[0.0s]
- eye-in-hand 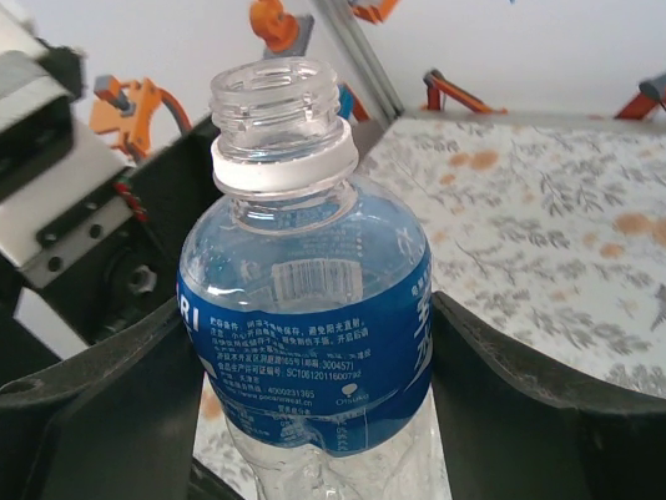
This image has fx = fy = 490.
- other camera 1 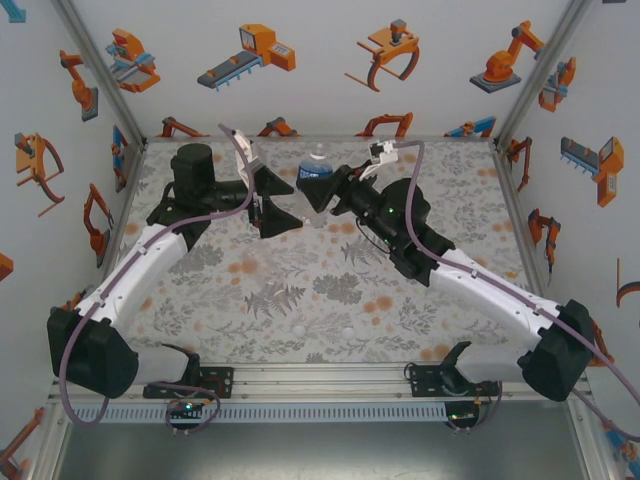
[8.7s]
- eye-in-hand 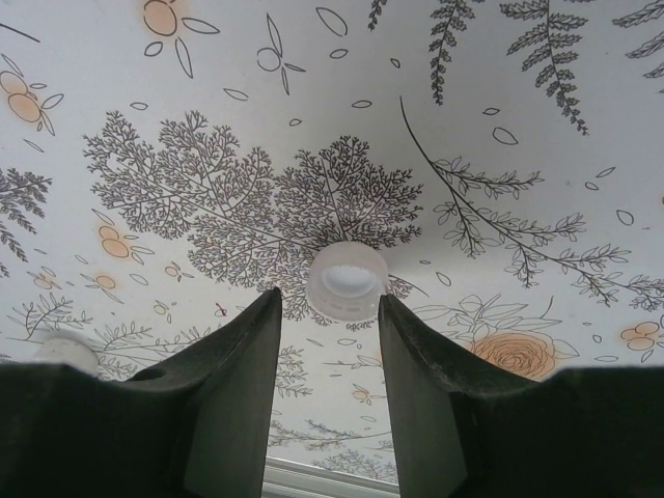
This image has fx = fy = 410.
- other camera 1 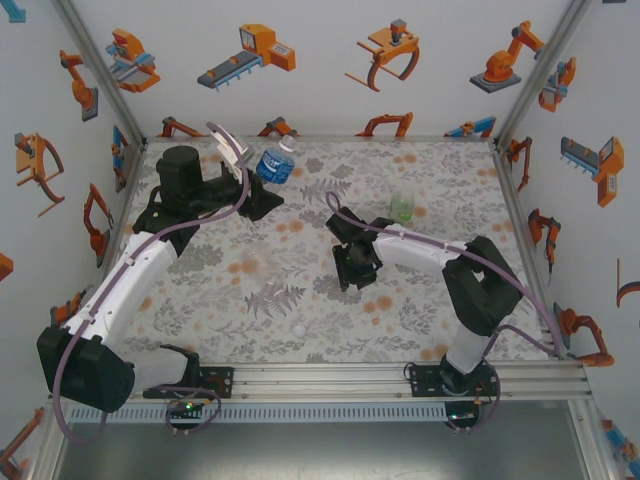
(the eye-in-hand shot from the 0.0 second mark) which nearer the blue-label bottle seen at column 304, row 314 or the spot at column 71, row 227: the blue-label bottle seen at column 304, row 314
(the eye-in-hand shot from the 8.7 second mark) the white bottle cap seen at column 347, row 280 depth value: 6.0 inches
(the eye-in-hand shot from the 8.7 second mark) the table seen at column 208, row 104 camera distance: 5.0 inches
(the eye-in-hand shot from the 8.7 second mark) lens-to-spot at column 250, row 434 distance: 3.7 inches
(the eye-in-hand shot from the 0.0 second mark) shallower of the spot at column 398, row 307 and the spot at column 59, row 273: the spot at column 398, row 307
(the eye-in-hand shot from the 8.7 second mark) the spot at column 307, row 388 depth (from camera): 8.6 inches
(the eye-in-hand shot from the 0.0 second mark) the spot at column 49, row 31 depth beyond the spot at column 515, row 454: 19.3 inches
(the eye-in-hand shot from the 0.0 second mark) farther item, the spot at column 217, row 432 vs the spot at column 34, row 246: the spot at column 217, row 432
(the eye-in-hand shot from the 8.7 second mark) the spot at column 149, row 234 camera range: 6.4 inches
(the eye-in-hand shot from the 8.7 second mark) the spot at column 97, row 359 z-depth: 8.8 inches
